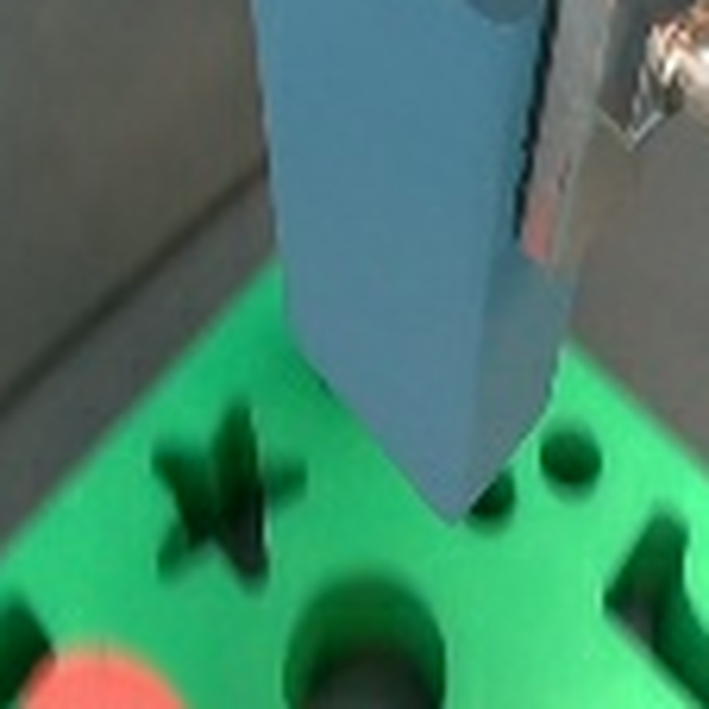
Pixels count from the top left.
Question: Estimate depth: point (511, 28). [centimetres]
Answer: Around 11.4 centimetres

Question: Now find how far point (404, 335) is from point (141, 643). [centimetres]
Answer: Around 18.3 centimetres

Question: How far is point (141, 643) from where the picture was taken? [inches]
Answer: Around 12.9 inches

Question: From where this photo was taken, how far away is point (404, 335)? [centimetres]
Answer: Around 17.8 centimetres

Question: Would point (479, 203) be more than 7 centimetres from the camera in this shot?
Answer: Yes

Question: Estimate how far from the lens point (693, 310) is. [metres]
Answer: Around 0.434 metres

